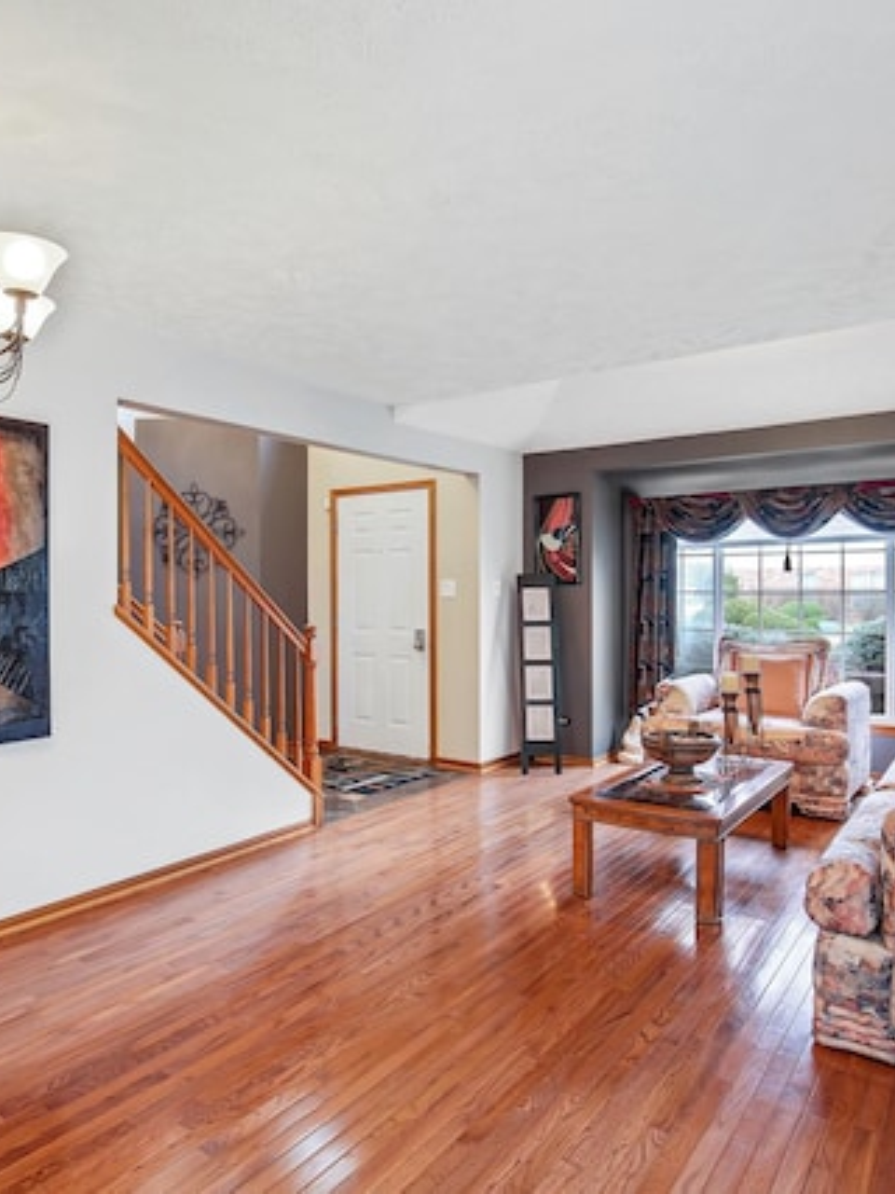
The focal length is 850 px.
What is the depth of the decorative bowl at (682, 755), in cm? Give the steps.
Edges: (643, 744), (721, 744)
True span ≈ 34.0 cm
Span in the image = 721 − 643 = 78 px
Depth = focal length × true span / span in the image = 850 × 34.0 / 78 = 370.5 cm
